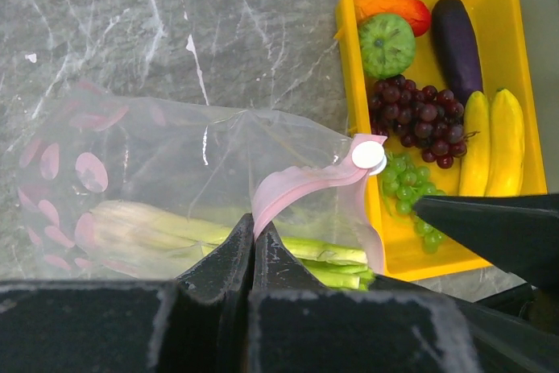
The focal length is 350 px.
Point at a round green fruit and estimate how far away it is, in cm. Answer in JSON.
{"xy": [386, 43], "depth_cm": 38.8}
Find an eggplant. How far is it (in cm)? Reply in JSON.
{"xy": [457, 43], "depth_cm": 45.2}
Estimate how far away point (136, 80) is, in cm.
41.1
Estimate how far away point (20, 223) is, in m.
0.377
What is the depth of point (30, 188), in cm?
38.1
